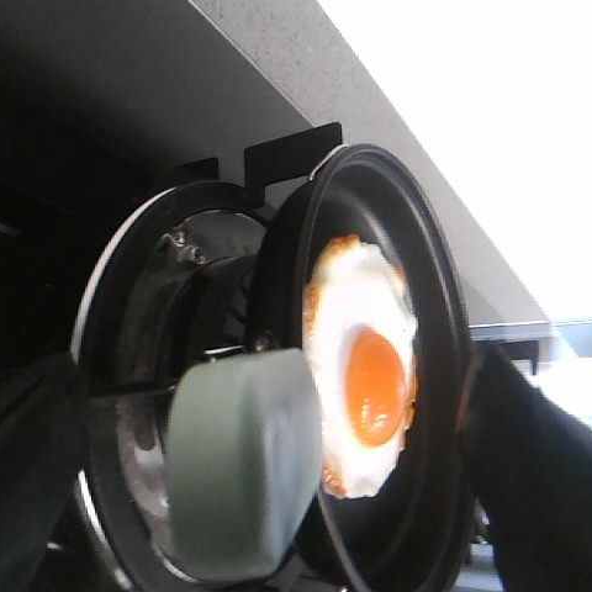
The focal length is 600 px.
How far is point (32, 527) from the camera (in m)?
0.086
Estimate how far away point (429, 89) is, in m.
0.506
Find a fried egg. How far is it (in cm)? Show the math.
Pixel: (359, 320)
Edge pixels: (360, 241), (360, 496)
Apparent size = 496 - 241 = 255 px
True size: about 9.8 cm
Depth = focal length * true size / apparent size = 600 * 9.8 / 255 = 23.1 cm
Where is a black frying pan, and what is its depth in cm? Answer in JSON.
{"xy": [400, 539], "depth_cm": 24.7}
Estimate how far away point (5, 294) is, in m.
0.187
